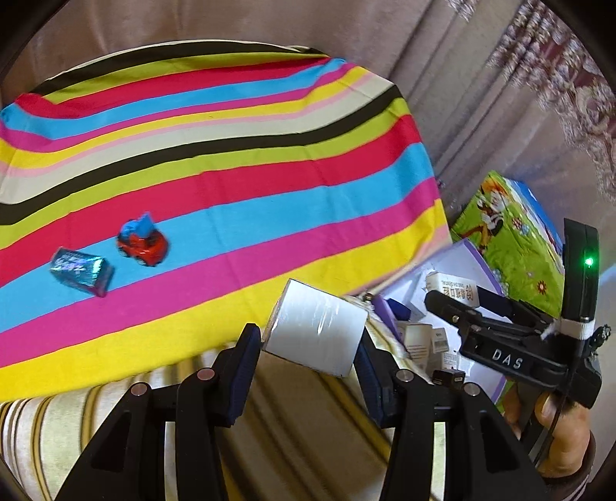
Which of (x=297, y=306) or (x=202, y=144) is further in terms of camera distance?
(x=202, y=144)

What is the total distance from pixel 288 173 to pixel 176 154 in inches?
6.82

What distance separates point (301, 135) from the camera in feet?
1.289

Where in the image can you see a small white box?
(315, 326)

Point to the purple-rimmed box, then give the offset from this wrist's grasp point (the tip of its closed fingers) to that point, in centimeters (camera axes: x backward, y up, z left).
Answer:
(469, 254), offset (-25.3, 5.7, -32.9)

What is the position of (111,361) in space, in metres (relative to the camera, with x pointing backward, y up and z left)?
(-0.139, -0.083, 0.165)

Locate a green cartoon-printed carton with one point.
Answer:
(508, 236)

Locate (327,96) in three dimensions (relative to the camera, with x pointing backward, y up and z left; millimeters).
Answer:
(-429, 376, -52)

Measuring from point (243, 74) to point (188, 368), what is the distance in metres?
0.614

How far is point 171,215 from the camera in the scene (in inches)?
9.09

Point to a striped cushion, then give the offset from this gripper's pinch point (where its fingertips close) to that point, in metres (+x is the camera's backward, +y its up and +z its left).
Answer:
(289, 405), offset (0.013, -0.045, 0.008)

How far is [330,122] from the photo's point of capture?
1.330ft

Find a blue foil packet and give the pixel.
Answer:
(81, 272)

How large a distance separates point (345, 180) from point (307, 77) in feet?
1.183

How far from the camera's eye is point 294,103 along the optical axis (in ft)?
1.447

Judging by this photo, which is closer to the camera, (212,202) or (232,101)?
(212,202)

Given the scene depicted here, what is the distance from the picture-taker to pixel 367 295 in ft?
0.830

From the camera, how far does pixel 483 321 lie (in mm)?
110

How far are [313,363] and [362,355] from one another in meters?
0.021

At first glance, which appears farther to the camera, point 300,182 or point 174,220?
point 300,182

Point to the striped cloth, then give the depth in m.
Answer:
(231, 174), 0.290 m

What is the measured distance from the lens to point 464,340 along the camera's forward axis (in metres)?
0.105

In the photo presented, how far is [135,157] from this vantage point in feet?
0.857
